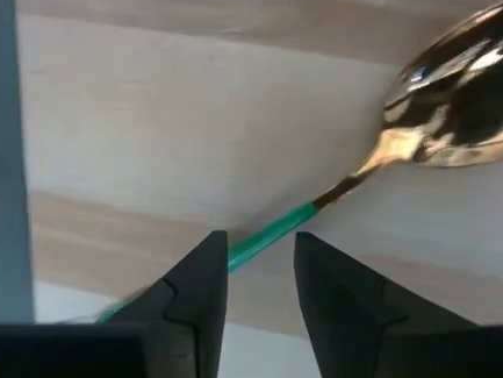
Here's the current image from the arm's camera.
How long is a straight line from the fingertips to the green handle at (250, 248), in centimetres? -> 0.7 centimetres
